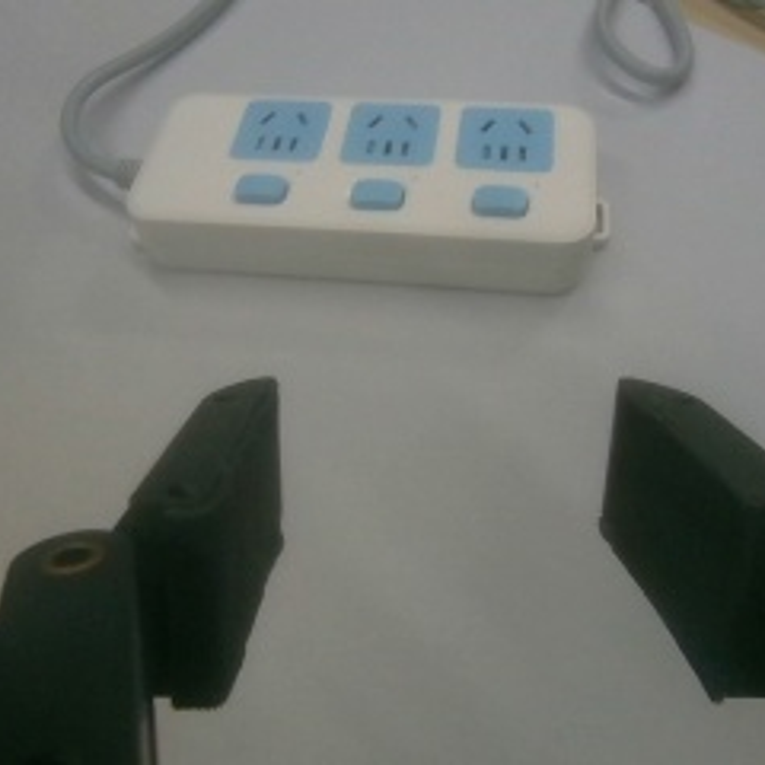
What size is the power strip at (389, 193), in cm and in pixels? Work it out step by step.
Physical size: about 16.8 cm
Edge pixels: (132, 185), (600, 201)
Apparent size = sqrt((600 - 132)^2 + (201 - 185)^2) = 468 px
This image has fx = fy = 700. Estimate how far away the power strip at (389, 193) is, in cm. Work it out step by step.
Depth = focal length * physical size / apparent size = 700 * 16.8 / 468 = 25.1 cm
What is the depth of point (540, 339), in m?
0.24
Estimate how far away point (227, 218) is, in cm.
24.2
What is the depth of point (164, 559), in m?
0.07
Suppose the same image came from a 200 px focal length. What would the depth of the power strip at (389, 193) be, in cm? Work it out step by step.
Depth = focal length * physical size / apparent size = 200 * 16.8 / 468 = 7.2 cm
